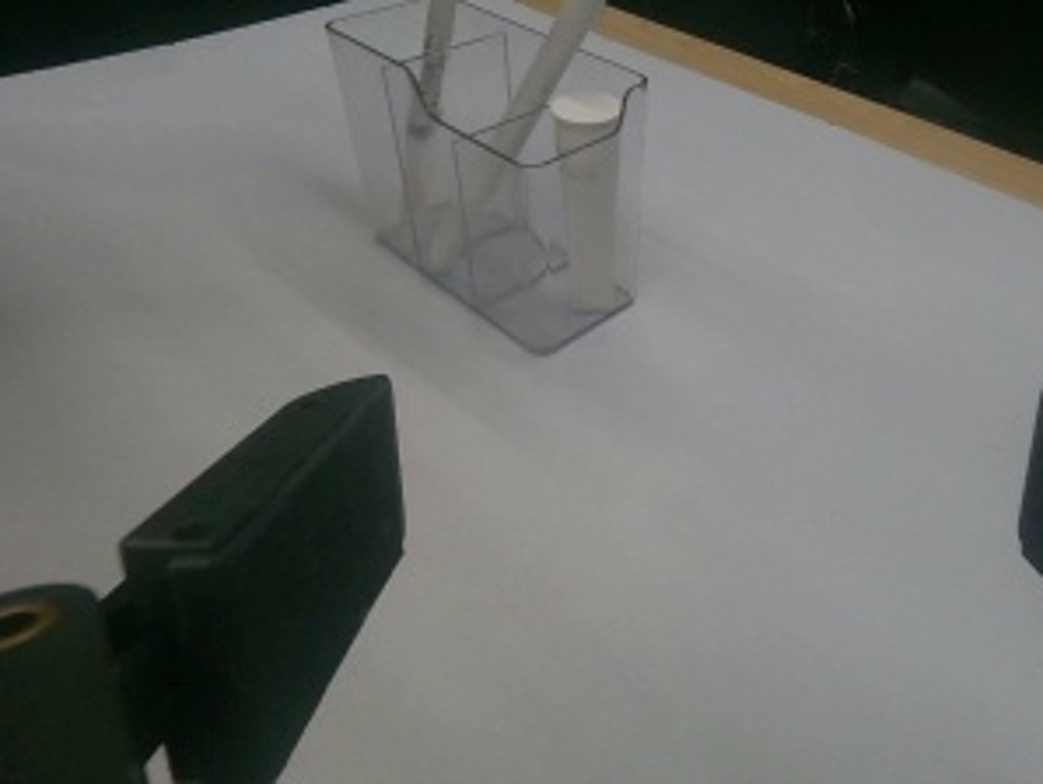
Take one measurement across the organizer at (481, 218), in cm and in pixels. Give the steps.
Physical size ≈ 12.4 cm
Opposite edges: (472, 305), (489, 15)
Apparent size = √((489 - 472)² + (305 - 15)²) = 290 px
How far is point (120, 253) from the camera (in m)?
0.354
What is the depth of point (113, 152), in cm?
42.3
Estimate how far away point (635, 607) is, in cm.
23.3
